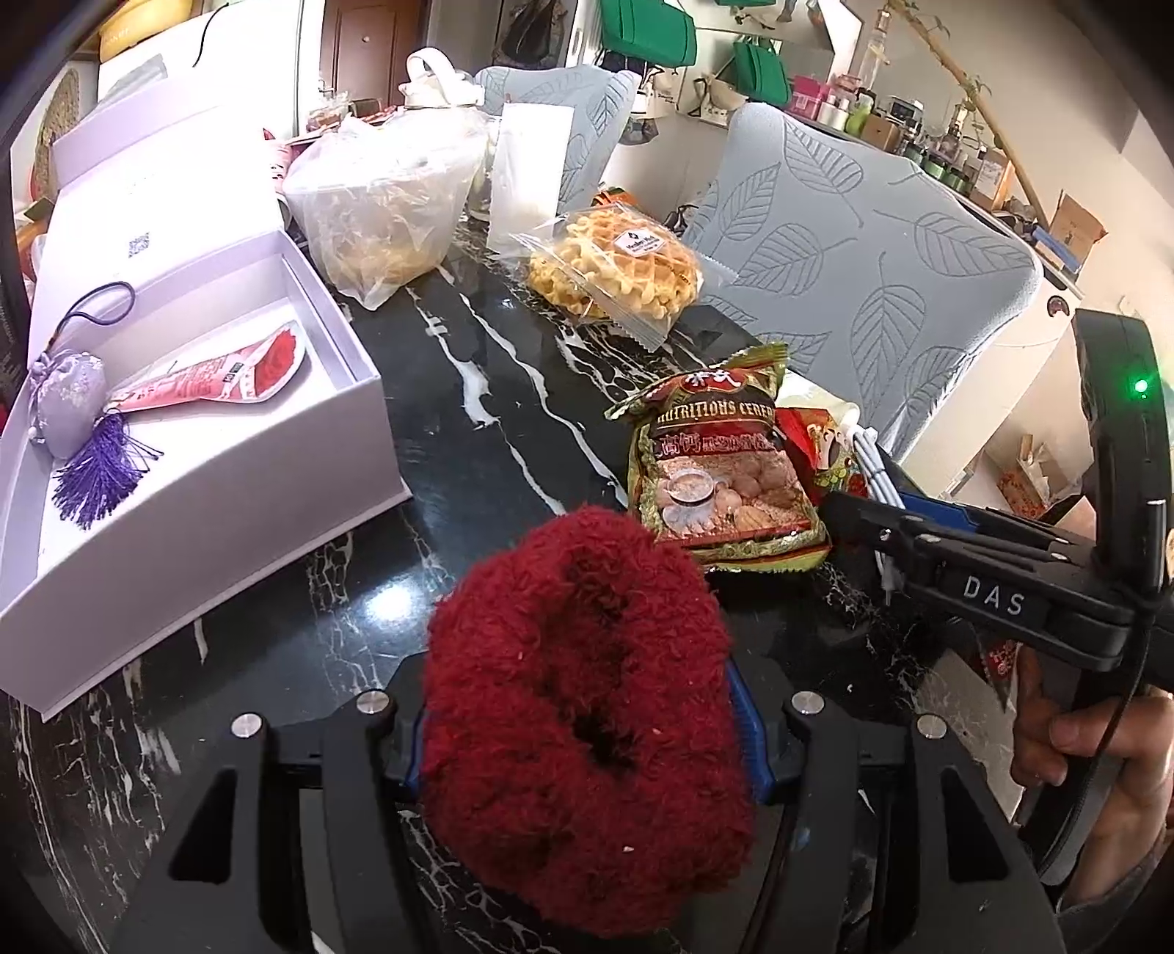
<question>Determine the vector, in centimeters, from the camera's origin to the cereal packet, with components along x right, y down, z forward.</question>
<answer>(5.2, -0.7, 16.2)</answer>
